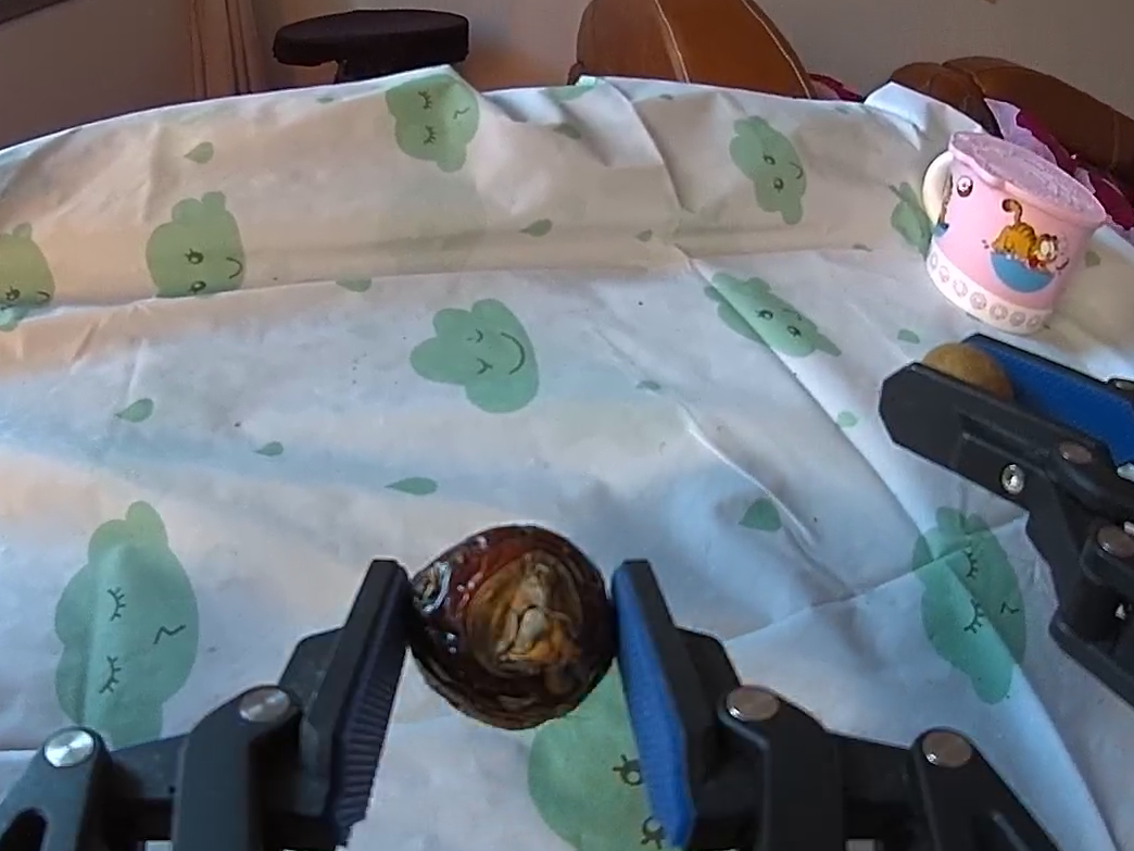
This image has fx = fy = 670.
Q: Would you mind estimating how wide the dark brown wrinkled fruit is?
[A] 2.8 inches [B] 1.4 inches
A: B
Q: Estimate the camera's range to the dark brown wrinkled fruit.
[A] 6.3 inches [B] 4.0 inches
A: B
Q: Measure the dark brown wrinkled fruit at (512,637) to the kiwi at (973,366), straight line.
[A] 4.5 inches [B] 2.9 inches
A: A
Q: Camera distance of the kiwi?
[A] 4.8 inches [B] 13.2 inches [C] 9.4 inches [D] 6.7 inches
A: A
